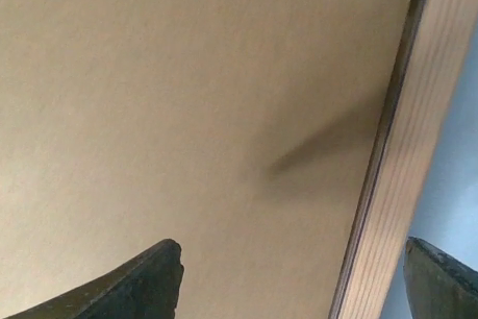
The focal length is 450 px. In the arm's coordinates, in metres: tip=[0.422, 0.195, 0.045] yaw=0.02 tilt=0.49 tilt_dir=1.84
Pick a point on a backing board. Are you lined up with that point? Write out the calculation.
Backing board: pixel (108, 99)
Spot straight below the gripper: (301, 211)
Error right in the image ≈ -0.072 m
Error up in the image ≈ 0.041 m
Image right, in the arm's axes = (cos(yaw), sin(yaw)) = (cos(0.02), sin(0.02)) = (1.000, 0.020)
Image up, in the arm's axes = (-sin(yaw), cos(yaw)) = (-0.020, 1.000)
Move = error right × image right + error up × image up = -0.072 × (1.000, 0.020) + 0.041 × (-0.020, 1.000) = (-0.073, 0.040) m
Goal = tip + move = (0.422, 0.195) + (-0.073, 0.040) = (0.349, 0.235) m
Length of the move = √((-0.073)² + 0.040²) = 0.083 m
Lined up (within 0.02 m)? 0.083 ≥ 0.02, so no
